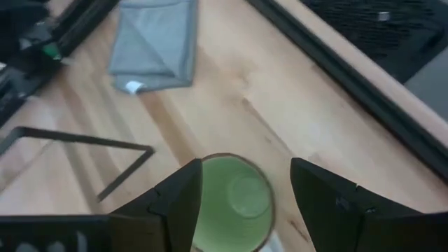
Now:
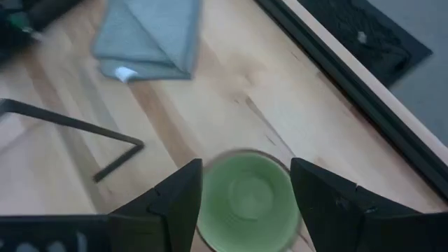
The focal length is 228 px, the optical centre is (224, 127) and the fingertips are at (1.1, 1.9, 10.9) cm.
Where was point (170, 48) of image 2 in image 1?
[169, 60]
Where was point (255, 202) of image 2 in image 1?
[253, 200]
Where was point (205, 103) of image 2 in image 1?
[204, 108]
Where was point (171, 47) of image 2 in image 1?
[170, 58]
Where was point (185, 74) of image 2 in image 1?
[184, 82]
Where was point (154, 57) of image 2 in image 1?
[157, 69]
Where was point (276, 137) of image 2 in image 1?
[274, 136]
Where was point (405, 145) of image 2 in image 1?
[410, 136]
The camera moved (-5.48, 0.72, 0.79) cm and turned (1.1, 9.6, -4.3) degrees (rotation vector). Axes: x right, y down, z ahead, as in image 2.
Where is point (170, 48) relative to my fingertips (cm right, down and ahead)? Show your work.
Match in image 1: (169, 60)
Lens distortion: small
Without the rotation = (169, 60) rotated by (-1.1, -9.6, 4.3) degrees = (132, 56)
Disparity in x = 132 - 170 = -38 px
Pixels from centre = 132 - 224 = -92 px
Depth = (focal length * move right - pixels from centre * move ahead) / disparity = (228 * (-5.48) - (-92) * 0.79) / (-38) = (-1249.44 - (-72.68)) / (-38) = -1176.76 / (-38) = 31.0 cm
Right of the camera = (x - centre x) * depth / focal length = (170 - 224) * 31.0 / 228 = -7.3 cm
Down from the camera = (y - centre y) * depth / focal length = (48 - 127) * 31.0 / 228 = -10.7 cm
From the fingertips = (right, down, depth) - fingertips = (-7.3, -10.7, 31.0) - (1.1, 1.9, 10.9) = (-8.4, -12.6, 20.1) cm
Would closing now pinch that exact spot? no
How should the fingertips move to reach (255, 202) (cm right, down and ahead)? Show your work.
Match in image 1: (253, 200)
Lens distortion: small
Without the rotation = (253, 200) rotated by (-1.1, -9.6, 4.3) degrees = (209, 205)
Disparity in x = 209 - 255 = -46 px
Pixels from centre = 209 - 224 = -15 px
Depth = (focal length * move right - pixels from centre * move ahead) / disparity = (228 * (-5.48) - (-15) * 0.79) / (-46) = (-1249.44 - (-11.85)) / (-46) = -1237.59 / (-46) = 26.9 cm
Right of the camera = (x - centre x) * depth / focal length = (255 - 224) * 26.9 / 228 = 3.7 cm
Down from the camera = (y - centre y) * depth / focal length = (202 - 127) * 26.9 / 228 = 8.8 cm
From the fingertips = (right, down, depth) - fingertips = (3.7, 8.8, 26.9) - (1.1, 1.9, 10.9) = (2.6, 6.9, 16.0) cm
Would closing now pinch that exact spot? no
